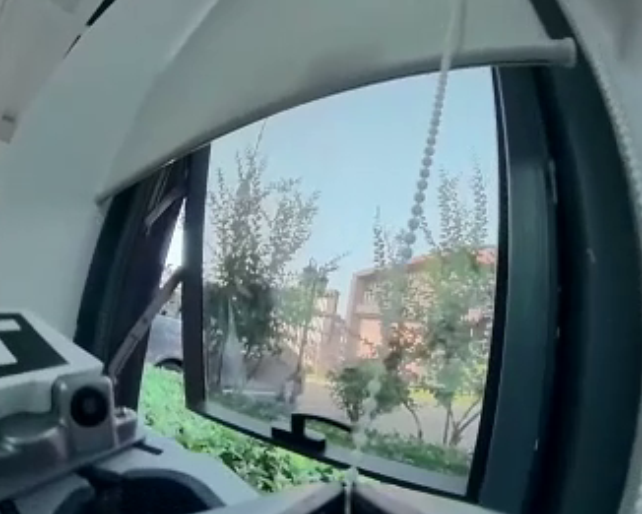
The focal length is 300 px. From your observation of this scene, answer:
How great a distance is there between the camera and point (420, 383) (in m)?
0.386

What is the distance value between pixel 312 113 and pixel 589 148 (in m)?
0.502

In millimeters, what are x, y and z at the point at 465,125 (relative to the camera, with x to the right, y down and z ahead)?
(208, -205, 414)

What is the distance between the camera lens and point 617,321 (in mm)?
119

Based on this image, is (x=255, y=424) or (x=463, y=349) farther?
(x=255, y=424)

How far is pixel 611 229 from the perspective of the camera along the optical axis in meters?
0.139

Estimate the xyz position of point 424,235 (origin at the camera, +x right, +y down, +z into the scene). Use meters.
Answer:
(0.149, -0.035, 0.423)

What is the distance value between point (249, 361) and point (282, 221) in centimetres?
28.5

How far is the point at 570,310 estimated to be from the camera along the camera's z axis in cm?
15.8

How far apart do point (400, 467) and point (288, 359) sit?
0.274 metres

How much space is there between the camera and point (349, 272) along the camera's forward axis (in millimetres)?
480

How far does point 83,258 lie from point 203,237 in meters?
0.262

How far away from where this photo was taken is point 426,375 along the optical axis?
1.258 feet

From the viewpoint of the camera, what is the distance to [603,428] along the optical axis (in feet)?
0.326

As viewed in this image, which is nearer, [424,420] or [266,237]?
[424,420]

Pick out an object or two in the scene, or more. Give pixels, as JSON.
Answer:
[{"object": "chain", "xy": [422, 174]}, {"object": "blind", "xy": [312, 18]}]

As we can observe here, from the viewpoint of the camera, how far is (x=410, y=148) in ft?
1.502
